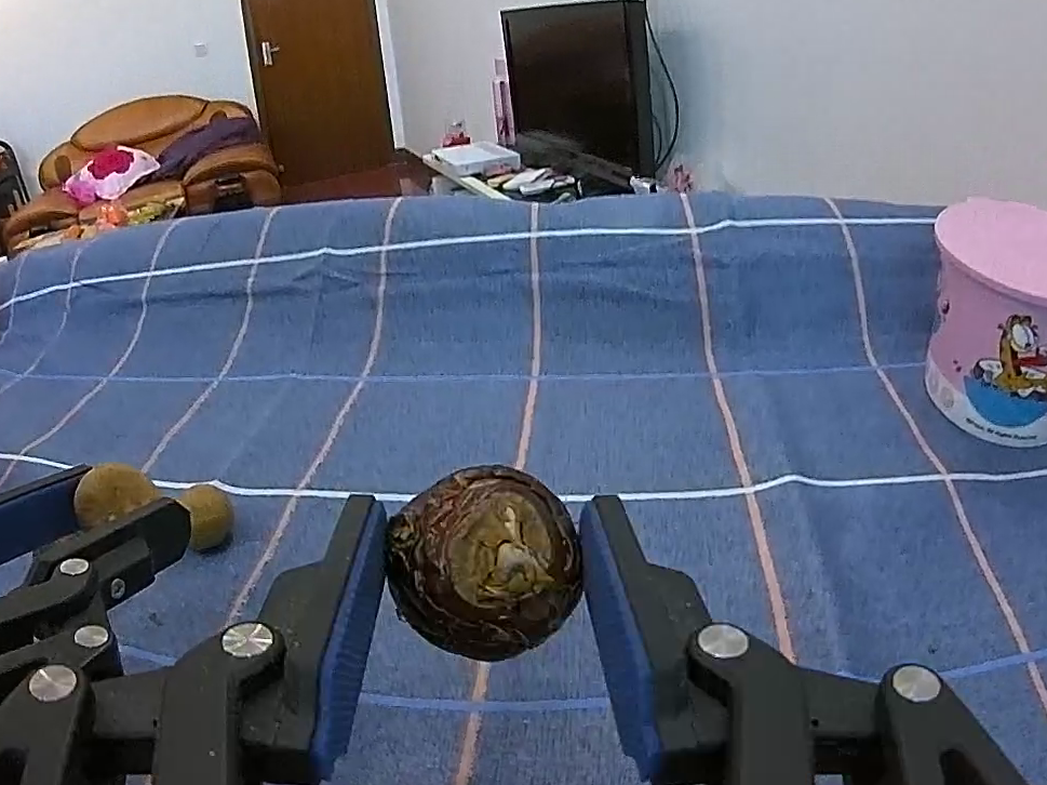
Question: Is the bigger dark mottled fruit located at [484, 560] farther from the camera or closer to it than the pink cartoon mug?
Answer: Closer

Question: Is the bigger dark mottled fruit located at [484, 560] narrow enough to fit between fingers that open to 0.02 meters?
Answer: No

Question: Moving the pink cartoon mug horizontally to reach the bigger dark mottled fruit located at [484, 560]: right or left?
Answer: Left

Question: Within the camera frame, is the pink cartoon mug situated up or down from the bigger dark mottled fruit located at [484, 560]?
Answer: Up

